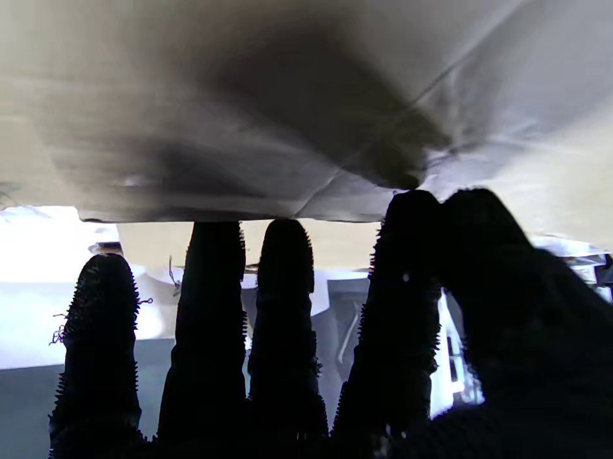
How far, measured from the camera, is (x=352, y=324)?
1.138 m

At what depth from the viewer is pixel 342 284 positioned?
3.737 feet

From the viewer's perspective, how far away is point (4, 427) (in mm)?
490

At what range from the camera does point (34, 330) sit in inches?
21.15

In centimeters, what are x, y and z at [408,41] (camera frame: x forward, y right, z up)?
(6.0, 1.7, 3.1)

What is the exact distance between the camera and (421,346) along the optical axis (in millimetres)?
105

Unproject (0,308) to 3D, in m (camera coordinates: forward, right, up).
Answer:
(0.510, -0.494, -0.128)

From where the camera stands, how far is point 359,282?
1.179 meters

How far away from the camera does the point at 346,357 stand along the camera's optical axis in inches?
42.88

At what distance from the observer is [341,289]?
113.2 cm

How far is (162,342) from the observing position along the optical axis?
685mm
